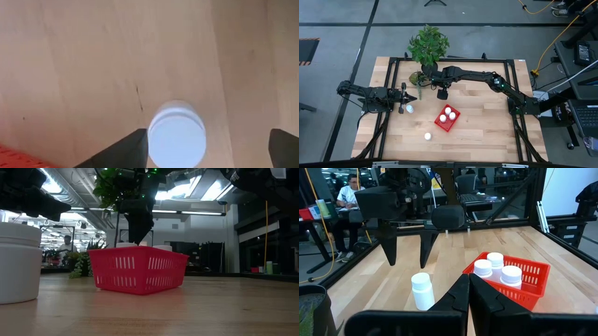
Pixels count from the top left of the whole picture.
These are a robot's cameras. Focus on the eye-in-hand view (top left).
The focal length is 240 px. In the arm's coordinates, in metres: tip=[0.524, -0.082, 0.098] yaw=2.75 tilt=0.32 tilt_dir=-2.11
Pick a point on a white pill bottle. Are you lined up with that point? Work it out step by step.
White pill bottle: pixel (177, 146)
Spot straight below the gripper: (198, 134)
Error right in the image ≈ -0.012 m
Error up in the image ≈ -0.007 m
Image right, in the arm's axes = (cos(yaw), sin(yaw)) = (cos(2.75), sin(2.75)) = (-0.924, 0.382)
Image up, in the arm's axes = (-sin(yaw), cos(yaw)) = (-0.382, -0.924)
Move = error right * image right + error up * image up = -0.012 * (-0.924, 0.382) + (-0.007) * (-0.382, -0.924) = (0.014, 0.002) m
Goal = tip + move = (0.524, -0.082) + (0.014, 0.002) = (0.538, -0.080) m
Distance to move = sqrt(0.014^2 + 0.002^2) = 0.014 m
Lined up (within 0.02 m)? 0.014 < 0.02, so yes
